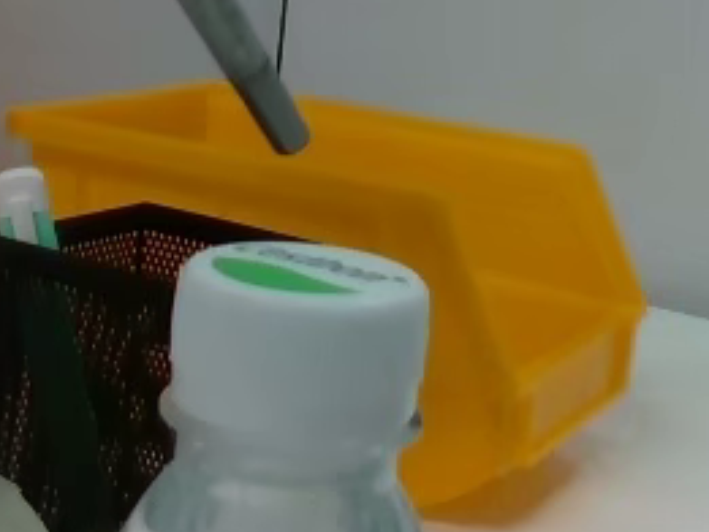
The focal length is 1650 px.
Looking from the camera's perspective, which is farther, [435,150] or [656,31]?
[656,31]

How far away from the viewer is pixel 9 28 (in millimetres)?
723

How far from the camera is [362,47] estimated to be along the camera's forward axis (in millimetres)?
951

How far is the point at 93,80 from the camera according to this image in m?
0.790

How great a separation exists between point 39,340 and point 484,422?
0.516ft

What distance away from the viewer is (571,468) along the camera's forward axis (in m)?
0.650

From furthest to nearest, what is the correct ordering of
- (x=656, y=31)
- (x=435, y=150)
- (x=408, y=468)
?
1. (x=656, y=31)
2. (x=435, y=150)
3. (x=408, y=468)

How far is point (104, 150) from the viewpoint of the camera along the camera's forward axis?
599 mm

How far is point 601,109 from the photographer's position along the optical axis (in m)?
0.912

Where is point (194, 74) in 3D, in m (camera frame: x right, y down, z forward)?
(-0.085, -0.102, 0.877)

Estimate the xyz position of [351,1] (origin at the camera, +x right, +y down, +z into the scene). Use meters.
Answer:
(-0.002, -0.153, 0.947)

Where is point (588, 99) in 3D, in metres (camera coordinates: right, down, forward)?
(0.130, -0.093, 0.914)

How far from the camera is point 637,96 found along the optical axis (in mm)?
903

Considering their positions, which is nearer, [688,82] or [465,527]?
[465,527]

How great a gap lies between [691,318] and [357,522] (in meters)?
0.700

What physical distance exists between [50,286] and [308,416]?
0.288 metres

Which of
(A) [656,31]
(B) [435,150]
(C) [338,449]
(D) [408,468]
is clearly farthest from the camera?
(A) [656,31]

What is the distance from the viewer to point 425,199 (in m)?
0.540

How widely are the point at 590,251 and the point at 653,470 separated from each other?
0.089m

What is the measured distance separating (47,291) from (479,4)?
1.643ft

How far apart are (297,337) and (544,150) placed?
1.564 feet

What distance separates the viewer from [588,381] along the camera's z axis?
617 millimetres
